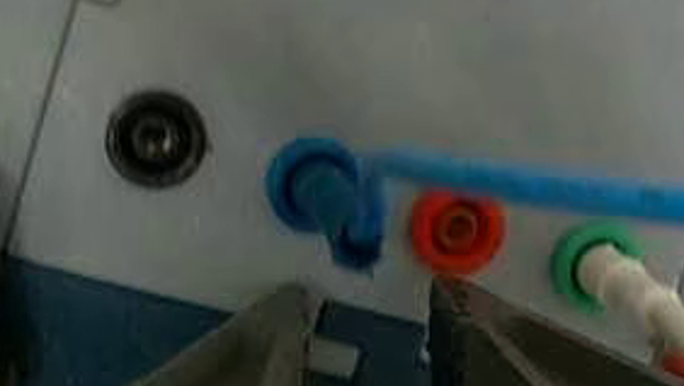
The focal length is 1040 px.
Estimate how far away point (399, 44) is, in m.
0.148
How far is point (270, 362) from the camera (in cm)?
10.6
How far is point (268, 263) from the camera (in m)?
0.150
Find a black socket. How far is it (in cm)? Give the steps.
Position in the image: (154, 125)
Endpoints: (105, 139), (204, 139)
Size in pixels = 204 − 105 = 99 px
Real size ≈ 1.4 cm
Distance from the camera = focal length × real size ÷ size in pixels = 1040 × 1.4 ÷ 99 = 14.7 cm
